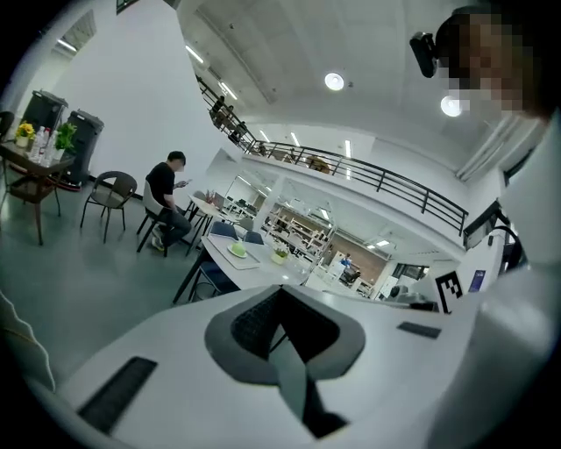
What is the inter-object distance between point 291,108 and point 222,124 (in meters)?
2.66

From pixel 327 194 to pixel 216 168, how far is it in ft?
14.88

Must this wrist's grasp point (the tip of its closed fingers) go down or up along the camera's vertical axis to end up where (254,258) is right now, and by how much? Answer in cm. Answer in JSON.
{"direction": "down", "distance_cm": 23.8}

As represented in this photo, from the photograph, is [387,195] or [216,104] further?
[216,104]

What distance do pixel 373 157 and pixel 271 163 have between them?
3187 millimetres

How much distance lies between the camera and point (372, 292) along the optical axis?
16.042ft

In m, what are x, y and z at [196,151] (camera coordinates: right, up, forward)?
(-1.905, 1.614, 2.546)

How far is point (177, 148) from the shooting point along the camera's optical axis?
2.15 metres

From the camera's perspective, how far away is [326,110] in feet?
11.45

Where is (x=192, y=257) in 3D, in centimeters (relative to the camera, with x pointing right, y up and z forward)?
(-129.1, -53.5, 171.9)

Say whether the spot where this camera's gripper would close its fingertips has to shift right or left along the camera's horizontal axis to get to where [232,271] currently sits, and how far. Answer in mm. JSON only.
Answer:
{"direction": "left", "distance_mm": 272}

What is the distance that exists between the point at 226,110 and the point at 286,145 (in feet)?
8.19

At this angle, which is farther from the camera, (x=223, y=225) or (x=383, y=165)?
(x=383, y=165)

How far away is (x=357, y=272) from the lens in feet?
18.58

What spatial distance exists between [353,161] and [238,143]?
426.4 centimetres

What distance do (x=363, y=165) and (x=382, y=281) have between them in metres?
5.15

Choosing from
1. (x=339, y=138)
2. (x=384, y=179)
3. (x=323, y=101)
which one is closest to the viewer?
(x=384, y=179)

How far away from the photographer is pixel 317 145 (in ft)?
16.01

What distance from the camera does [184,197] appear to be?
2793mm

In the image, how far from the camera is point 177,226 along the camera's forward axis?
52.87 inches

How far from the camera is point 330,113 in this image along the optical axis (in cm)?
347.1

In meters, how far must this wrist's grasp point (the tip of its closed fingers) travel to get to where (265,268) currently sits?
0.94

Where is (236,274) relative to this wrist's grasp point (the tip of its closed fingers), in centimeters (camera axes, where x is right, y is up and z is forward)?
(-24.8, -24.3, 57.2)

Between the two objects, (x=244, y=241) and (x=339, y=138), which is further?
(x=339, y=138)

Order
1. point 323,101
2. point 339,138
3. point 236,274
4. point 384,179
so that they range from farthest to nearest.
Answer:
point 339,138
point 323,101
point 384,179
point 236,274

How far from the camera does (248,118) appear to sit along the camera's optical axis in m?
5.38

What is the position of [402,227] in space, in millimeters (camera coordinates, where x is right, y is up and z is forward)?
(2835, -144, 2401)
